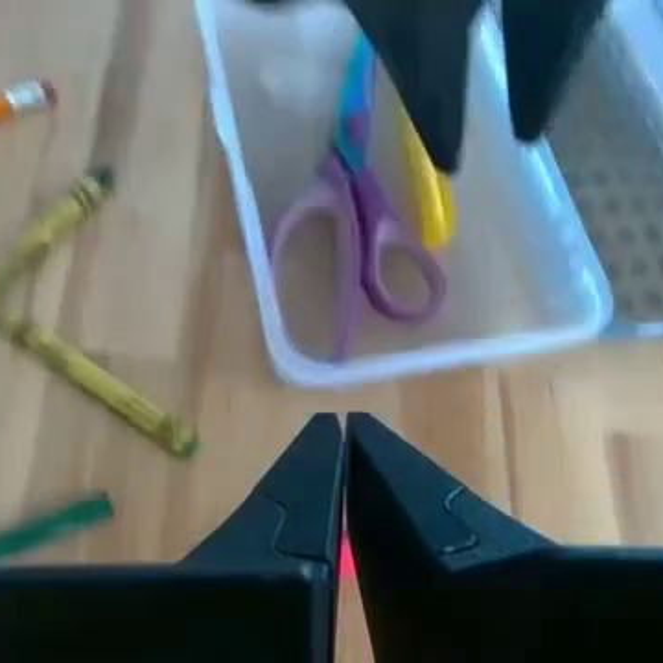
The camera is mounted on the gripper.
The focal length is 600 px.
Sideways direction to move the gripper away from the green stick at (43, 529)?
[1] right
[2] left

1

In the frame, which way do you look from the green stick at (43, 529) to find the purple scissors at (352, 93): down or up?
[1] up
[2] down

1

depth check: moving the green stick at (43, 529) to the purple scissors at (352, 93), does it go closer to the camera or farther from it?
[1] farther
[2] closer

1

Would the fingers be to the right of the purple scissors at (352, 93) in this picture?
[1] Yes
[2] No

2

